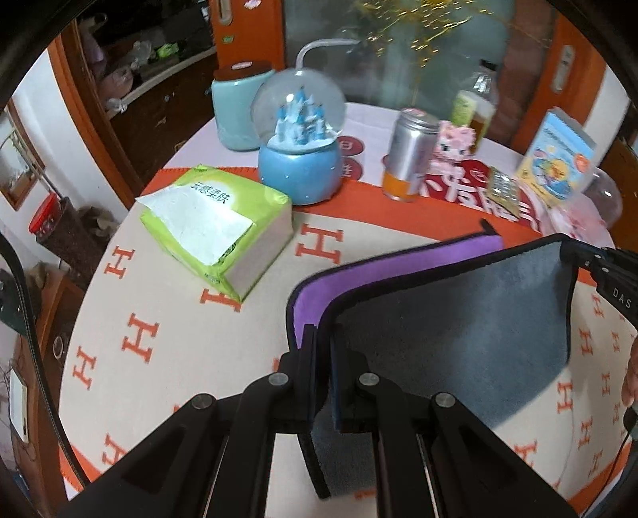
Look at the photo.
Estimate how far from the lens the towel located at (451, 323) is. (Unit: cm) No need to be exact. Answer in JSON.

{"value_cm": 15}

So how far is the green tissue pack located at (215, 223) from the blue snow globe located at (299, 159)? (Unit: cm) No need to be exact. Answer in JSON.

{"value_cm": 11}

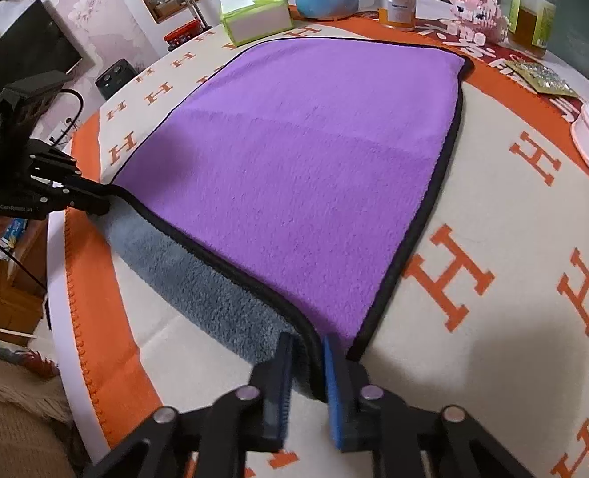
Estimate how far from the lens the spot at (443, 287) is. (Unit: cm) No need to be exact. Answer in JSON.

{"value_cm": 13}

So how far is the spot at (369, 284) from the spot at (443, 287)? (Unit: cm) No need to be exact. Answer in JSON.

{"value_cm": 4}

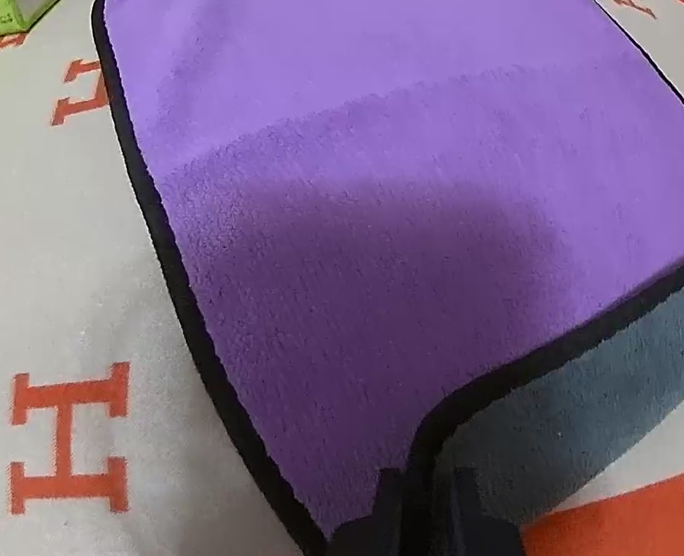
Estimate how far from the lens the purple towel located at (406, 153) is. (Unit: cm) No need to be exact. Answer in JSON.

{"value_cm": 17}

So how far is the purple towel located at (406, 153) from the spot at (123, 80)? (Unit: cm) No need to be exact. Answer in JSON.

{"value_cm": 12}

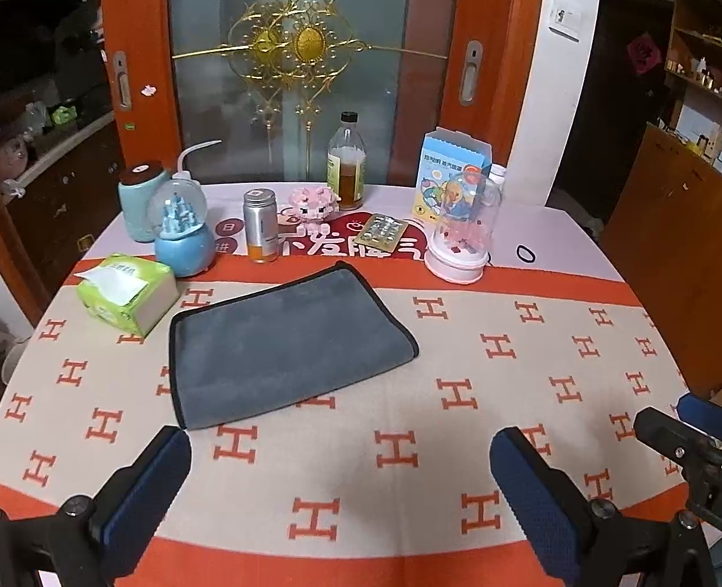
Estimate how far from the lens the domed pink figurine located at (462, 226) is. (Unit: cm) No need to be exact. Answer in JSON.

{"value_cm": 52}

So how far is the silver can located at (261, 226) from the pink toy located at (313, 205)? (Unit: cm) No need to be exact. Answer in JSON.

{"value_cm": 12}

